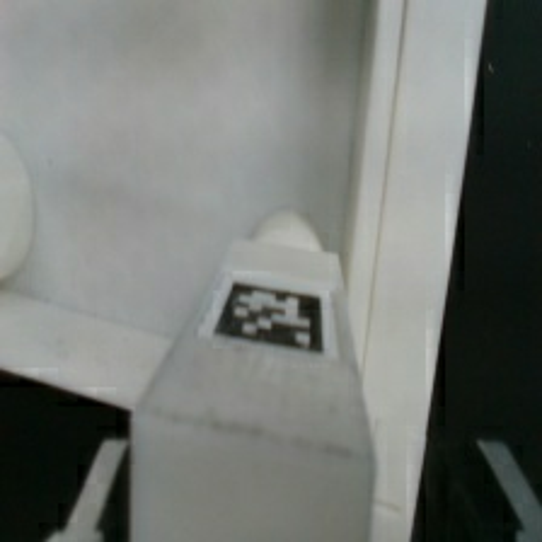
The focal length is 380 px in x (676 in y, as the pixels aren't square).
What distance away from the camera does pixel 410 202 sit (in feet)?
0.35

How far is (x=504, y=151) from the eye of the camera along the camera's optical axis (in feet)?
0.43

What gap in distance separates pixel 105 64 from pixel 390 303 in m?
0.11

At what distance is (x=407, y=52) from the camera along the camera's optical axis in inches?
4.05

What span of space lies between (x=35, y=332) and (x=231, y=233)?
0.07 metres

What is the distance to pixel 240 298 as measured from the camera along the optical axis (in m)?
0.08

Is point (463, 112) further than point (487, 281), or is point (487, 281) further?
point (487, 281)

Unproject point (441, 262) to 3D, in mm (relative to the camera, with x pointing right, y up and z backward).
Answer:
(47, 1, -109)

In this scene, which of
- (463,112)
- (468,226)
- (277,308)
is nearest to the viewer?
(277,308)

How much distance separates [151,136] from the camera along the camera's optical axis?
0.458ft

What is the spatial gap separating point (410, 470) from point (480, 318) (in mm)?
46

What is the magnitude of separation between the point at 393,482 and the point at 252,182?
0.240 feet

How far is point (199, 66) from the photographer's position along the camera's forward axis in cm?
13.5

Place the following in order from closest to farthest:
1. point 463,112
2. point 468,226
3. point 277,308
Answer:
point 277,308 < point 463,112 < point 468,226

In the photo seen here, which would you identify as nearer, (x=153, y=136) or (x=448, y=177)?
(x=448, y=177)

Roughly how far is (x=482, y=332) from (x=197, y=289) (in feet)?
0.35

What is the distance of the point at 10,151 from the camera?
0.14 m

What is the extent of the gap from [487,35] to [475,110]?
1.4cm

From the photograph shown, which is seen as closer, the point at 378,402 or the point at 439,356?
the point at 378,402

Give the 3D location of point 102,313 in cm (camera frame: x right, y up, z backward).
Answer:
(-6.7, -1.0, -15.0)

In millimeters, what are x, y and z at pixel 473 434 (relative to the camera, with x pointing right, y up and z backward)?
(74, -35, -144)

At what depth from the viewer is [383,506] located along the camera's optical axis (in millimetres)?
119

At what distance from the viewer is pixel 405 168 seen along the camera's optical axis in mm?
107
